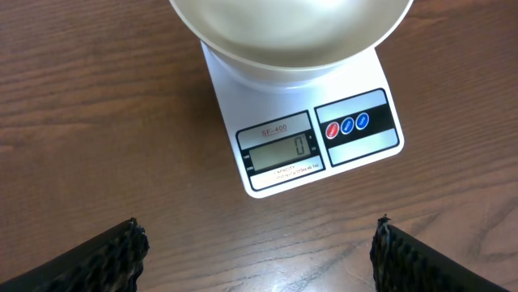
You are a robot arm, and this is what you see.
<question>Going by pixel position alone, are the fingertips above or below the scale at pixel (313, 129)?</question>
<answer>Below</answer>
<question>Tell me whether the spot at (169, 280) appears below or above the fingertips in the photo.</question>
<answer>Below</answer>
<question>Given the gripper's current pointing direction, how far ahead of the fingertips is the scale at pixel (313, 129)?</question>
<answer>Roughly 0.145 m</answer>
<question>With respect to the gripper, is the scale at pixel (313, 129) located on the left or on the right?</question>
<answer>Right</answer>
